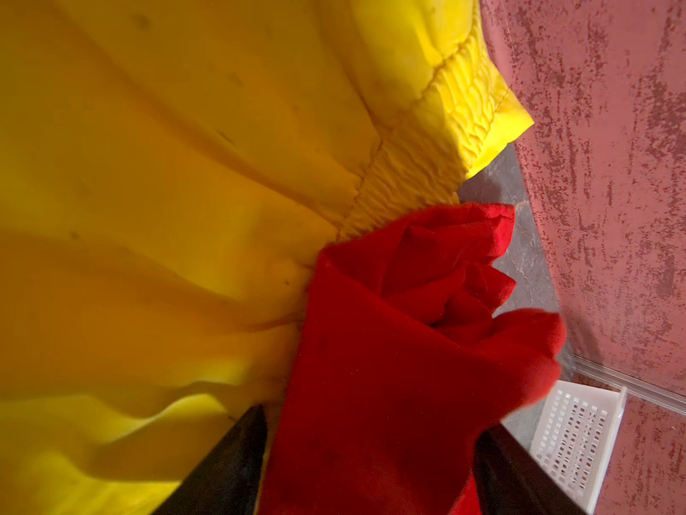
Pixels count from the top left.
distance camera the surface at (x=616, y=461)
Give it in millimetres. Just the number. 638
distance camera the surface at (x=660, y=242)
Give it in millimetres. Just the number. 288
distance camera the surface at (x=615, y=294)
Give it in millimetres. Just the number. 409
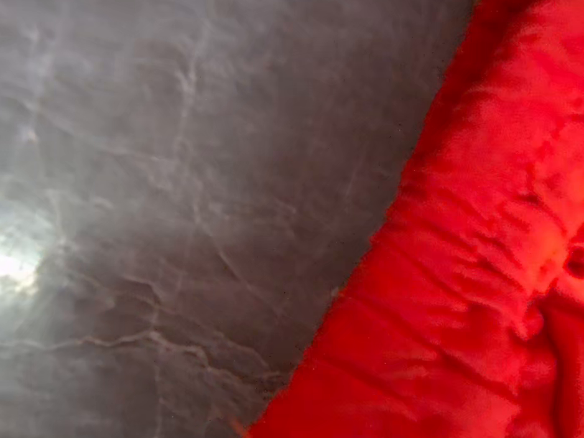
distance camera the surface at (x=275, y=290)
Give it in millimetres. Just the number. 85
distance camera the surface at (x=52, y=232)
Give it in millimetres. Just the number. 71
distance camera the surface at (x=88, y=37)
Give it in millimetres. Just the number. 67
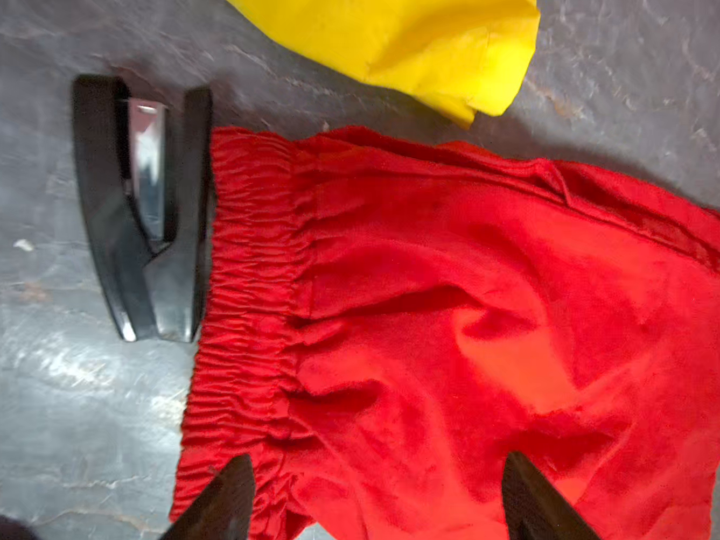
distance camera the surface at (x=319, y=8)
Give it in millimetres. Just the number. 170
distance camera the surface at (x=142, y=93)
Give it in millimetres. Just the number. 168
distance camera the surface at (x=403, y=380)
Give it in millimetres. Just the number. 169
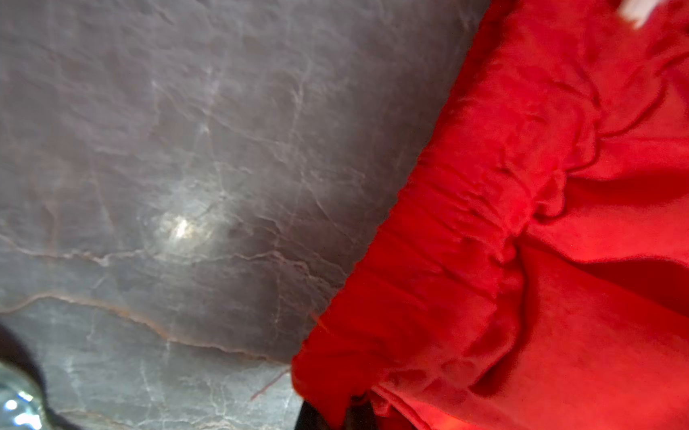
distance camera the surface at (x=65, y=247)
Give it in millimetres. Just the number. 74
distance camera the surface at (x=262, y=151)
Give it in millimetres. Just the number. 77
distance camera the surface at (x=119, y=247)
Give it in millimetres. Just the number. 77
